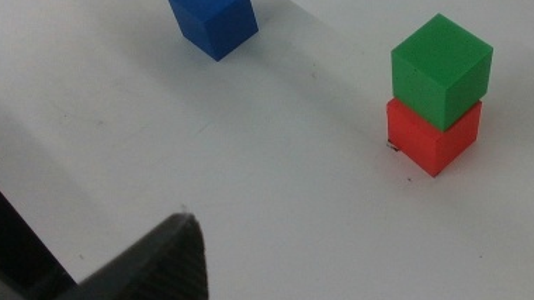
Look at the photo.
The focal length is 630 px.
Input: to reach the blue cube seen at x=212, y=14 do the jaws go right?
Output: No
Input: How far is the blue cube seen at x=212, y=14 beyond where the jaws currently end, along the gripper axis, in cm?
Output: 41.8
